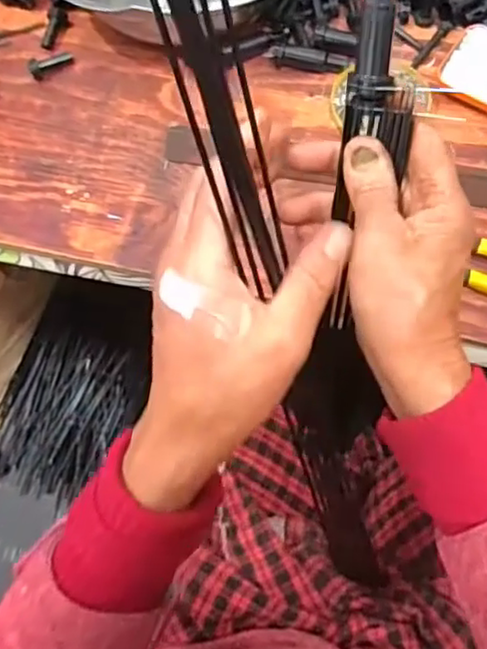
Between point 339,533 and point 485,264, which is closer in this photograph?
point 485,264

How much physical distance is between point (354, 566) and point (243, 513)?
117 mm

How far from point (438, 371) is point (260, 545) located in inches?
10.61

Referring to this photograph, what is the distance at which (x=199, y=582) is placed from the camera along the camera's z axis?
52.0 centimetres

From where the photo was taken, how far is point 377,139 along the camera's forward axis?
0.317m

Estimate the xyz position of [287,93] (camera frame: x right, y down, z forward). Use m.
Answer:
(0.039, -0.206, 0.553)

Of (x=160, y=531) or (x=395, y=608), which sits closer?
(x=160, y=531)

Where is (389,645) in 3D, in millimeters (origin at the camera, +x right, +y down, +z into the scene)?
(108, 223, 502)

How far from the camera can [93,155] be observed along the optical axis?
1.798 ft

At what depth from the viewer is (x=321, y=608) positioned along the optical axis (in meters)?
0.509

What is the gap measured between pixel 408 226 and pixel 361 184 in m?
0.034

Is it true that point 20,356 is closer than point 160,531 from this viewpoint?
No

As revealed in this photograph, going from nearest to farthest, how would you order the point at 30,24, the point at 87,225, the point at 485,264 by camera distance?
the point at 485,264 < the point at 87,225 < the point at 30,24

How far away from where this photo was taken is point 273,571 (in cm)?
51.9

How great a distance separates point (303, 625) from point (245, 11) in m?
0.488

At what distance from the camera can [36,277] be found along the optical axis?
1.140 metres

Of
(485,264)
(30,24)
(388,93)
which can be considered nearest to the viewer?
(388,93)

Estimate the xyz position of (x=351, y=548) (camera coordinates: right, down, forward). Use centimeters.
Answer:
(9.3, 18.1, 57.6)

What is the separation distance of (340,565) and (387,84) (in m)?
0.414

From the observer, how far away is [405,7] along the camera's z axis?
21.46 inches

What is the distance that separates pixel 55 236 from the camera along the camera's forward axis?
534 millimetres

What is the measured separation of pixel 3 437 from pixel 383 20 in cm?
109.4

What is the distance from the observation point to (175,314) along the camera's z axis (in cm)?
29.7
